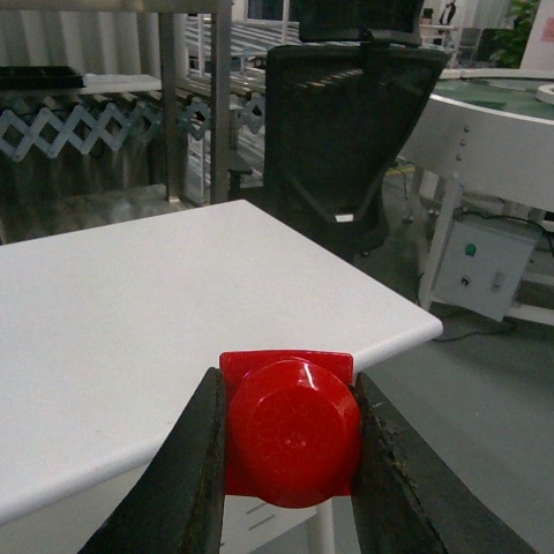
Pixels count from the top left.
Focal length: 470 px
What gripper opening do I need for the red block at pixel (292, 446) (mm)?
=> about 25mm
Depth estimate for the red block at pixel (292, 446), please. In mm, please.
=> about 85mm
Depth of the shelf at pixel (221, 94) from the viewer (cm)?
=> about 113.8cm
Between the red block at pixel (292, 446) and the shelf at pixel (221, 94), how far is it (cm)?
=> about 117.0cm
